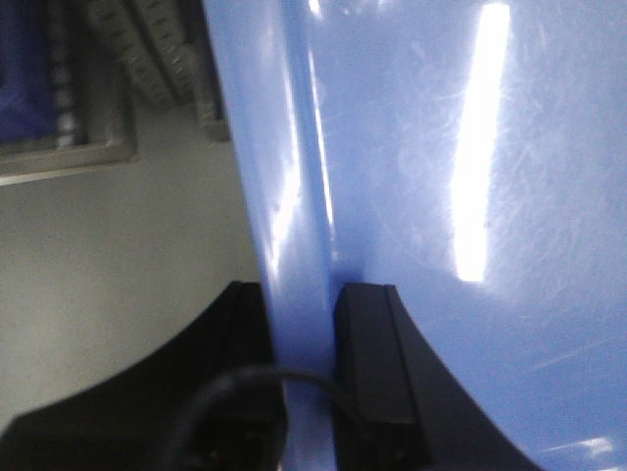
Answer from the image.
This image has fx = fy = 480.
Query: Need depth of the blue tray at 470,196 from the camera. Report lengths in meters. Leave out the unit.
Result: 0.155
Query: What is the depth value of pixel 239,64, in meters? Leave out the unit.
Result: 0.093
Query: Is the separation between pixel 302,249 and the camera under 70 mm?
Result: No.
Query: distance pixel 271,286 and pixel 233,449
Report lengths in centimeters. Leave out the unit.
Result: 3.1
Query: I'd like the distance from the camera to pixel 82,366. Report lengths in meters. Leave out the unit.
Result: 1.063
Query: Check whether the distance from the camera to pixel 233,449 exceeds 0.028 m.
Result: Yes.
